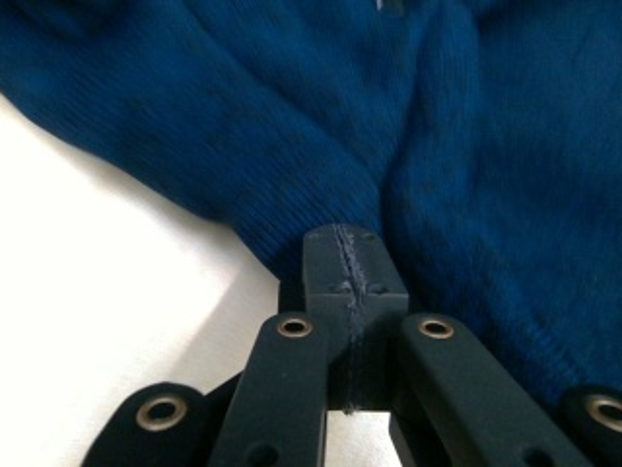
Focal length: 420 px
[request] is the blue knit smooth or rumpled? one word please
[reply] rumpled
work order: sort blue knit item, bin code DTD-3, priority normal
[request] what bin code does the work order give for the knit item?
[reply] bin code DTD-3
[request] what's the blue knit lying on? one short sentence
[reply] the blue knit is lying on a white surface.
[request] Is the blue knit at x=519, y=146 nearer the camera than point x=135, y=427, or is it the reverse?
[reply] point x=135, y=427
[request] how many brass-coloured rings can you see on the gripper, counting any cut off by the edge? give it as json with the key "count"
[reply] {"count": 4}
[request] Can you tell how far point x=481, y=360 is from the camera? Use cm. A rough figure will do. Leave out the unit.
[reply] 6
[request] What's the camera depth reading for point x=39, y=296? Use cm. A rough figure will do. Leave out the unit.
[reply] 12
